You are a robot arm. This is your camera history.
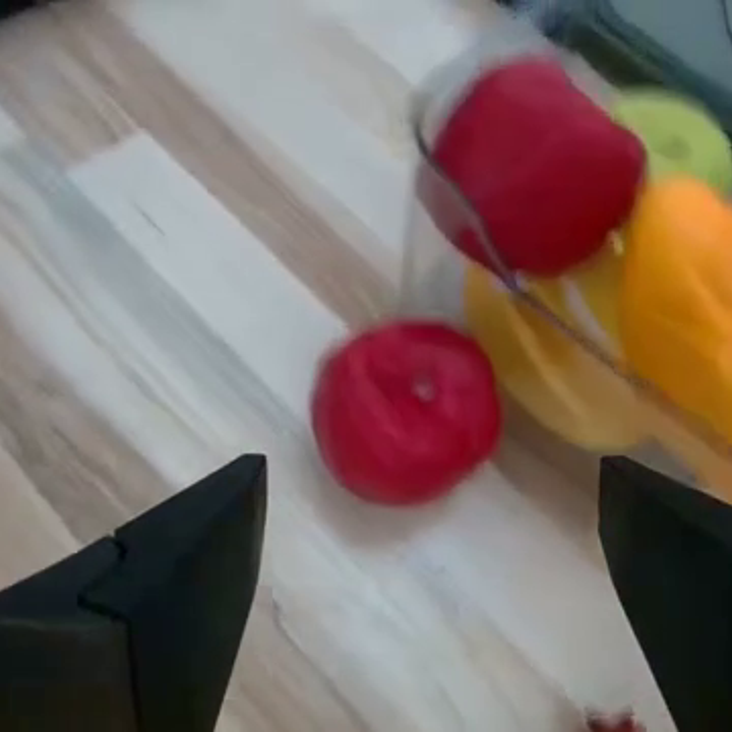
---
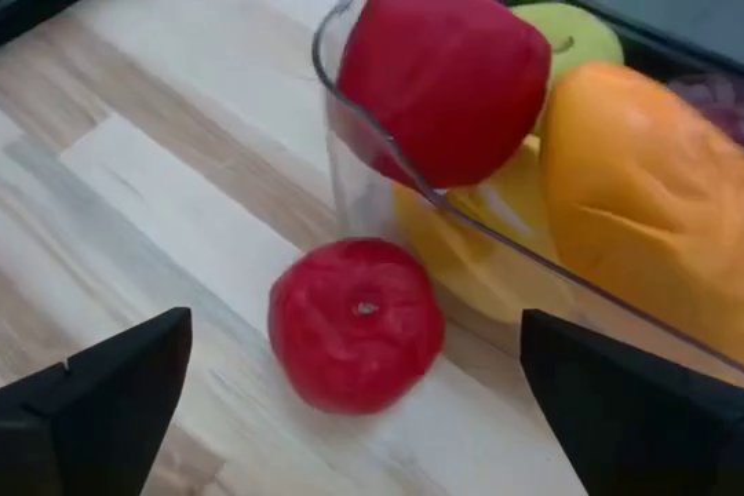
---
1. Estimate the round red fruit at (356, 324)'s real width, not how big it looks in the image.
6.1 centimeters
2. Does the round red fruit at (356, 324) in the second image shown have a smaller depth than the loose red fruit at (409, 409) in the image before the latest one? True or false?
true
